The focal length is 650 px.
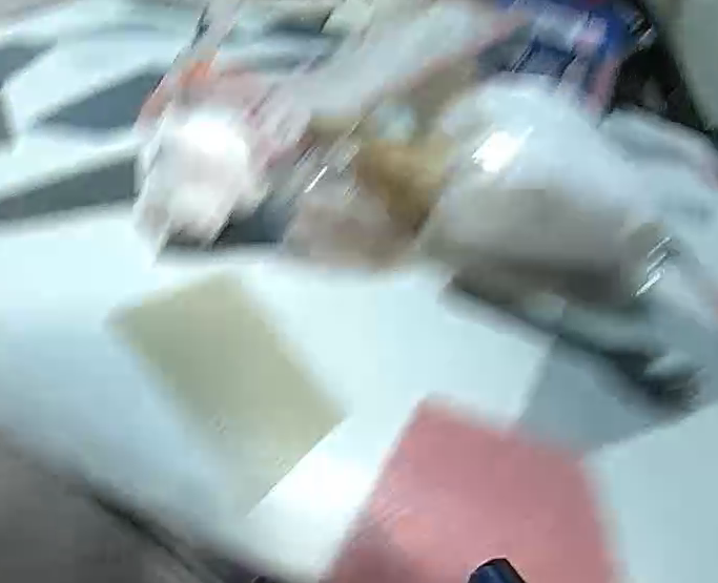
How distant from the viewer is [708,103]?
1.239 m

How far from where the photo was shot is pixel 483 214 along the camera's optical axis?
0.243 meters

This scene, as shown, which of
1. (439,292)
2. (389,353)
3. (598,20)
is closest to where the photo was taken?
(389,353)

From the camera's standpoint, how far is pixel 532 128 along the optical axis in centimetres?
24.8

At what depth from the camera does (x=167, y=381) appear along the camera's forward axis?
0.586 feet

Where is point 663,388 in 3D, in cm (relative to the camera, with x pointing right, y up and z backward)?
(11.2, -3.0, -21.5)

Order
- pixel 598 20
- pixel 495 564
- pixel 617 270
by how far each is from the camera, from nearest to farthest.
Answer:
pixel 495 564, pixel 617 270, pixel 598 20

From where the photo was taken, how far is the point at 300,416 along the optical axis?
0.176 m

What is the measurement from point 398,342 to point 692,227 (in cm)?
25.1

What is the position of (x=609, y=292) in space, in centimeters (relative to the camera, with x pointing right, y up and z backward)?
(10.9, 0.3, -26.5)

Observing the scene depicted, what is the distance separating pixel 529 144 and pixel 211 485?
17.2 centimetres

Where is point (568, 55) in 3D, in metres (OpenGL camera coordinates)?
(0.121, 0.132, -0.332)

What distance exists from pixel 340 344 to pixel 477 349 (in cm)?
4.7

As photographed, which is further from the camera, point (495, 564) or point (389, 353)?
point (389, 353)

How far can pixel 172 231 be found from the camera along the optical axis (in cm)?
24.9

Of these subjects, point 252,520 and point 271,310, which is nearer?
point 252,520

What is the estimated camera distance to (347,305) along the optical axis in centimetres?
22.4

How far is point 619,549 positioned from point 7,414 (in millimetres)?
178

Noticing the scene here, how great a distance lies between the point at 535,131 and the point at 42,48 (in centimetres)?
44.1

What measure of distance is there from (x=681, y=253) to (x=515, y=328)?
6.12 inches

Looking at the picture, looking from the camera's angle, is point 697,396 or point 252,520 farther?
point 697,396

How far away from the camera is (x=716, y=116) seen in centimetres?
122.8

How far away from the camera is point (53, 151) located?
0.305 m
